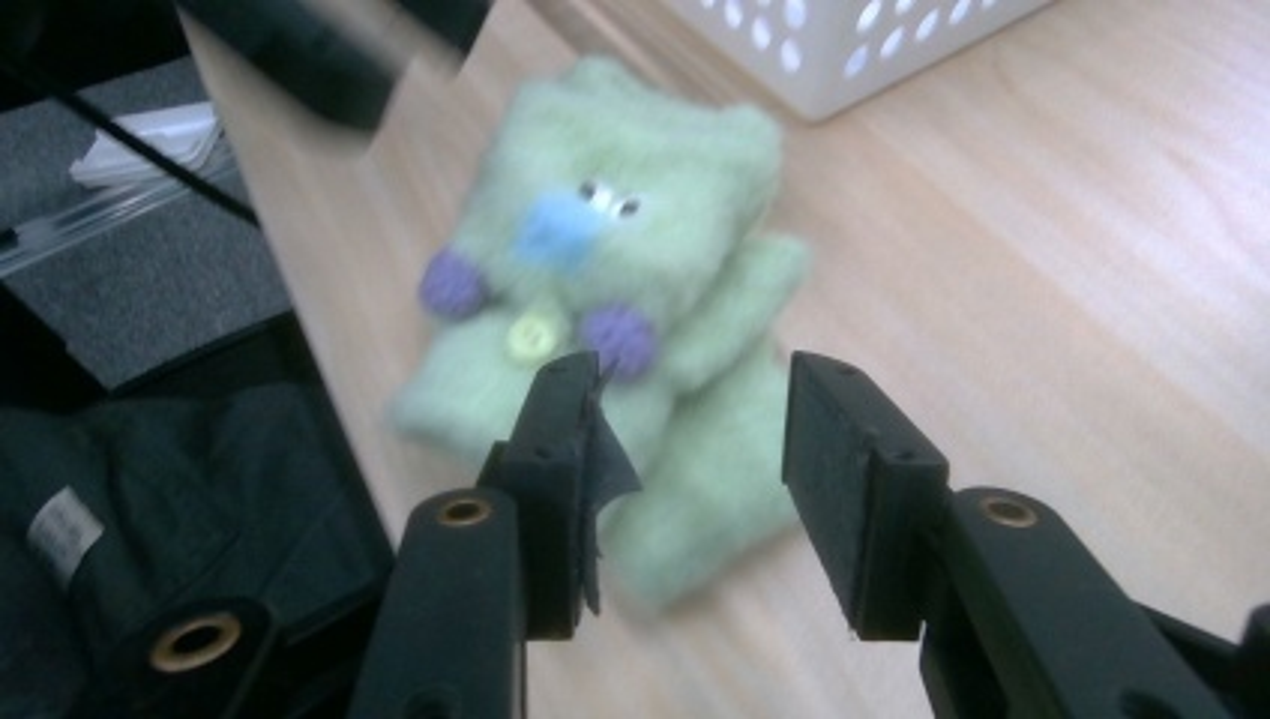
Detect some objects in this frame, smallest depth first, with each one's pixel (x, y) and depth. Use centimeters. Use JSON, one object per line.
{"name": "green plush toy", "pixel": [615, 217], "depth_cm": 14.3}
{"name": "black fabric bag", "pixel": [115, 516], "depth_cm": 25.8}

